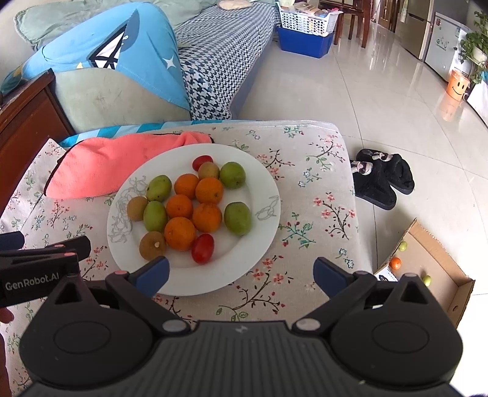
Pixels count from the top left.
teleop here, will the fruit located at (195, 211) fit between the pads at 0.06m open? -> yes
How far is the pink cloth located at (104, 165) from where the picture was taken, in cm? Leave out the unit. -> 29.3
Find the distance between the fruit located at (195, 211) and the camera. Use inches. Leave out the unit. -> 9.0
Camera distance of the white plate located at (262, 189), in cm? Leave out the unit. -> 25.9
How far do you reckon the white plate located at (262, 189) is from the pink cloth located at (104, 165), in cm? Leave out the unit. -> 23.6
